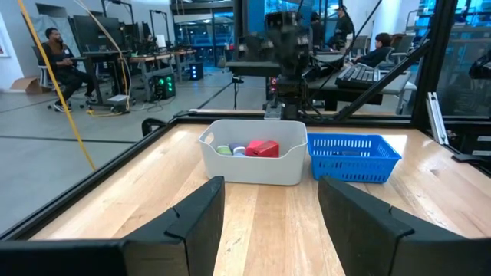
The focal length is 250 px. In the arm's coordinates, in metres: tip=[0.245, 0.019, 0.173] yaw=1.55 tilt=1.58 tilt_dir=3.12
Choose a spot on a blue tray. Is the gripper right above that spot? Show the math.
Blue tray: pixel (354, 157)
Where the gripper would land: below the image
Error right in the image ≈ 0.168 m
Error up in the image ≈ 0.290 m
Image right, in the arm's axes = (cos(yaw), sin(yaw)) = (cos(1.55), sin(1.55)) = (0.021, 1.000)
Image up, in the arm's axes = (-sin(yaw), cos(yaw)) = (-1.000, 0.021)
Move = error right × image right + error up × image up = 0.168 × (0.021, 1.000) + 0.290 × (-1.000, 0.021) = (-0.286, 0.174) m
Target = tip + move = (0.245, 0.019) + (-0.286, 0.174) = (-0.041, 0.193) m
Length of the move = √((-0.286)² + 0.174²) = 0.335 m
Lined up (within 0.02 m)? 0.335 ≥ 0.02, so no
